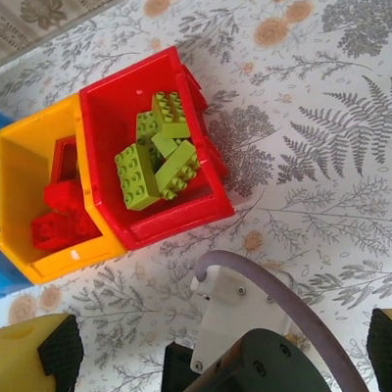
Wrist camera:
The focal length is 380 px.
How much do the fingers need to go left or right to get in line with the red bin at 188,224?
Options: right by 3 centimeters | left by 3 centimeters
left by 3 centimeters
How much does the wrist need to advance for the fingertips to be even with the red bin at 188,224?
Options: 53 centimeters | 26 centimeters
26 centimeters
